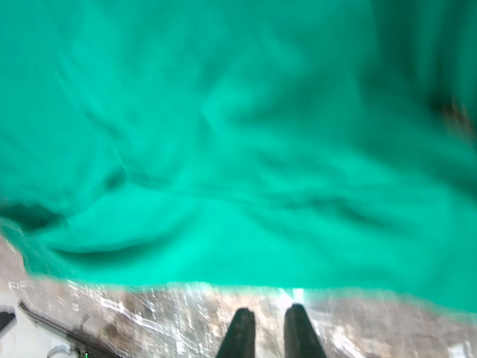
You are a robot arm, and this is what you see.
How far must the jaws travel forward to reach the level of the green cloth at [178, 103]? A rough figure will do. Approx. 3 inches.
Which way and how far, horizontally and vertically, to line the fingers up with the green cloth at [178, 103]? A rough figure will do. Left: 2 inches; up: 2 inches.
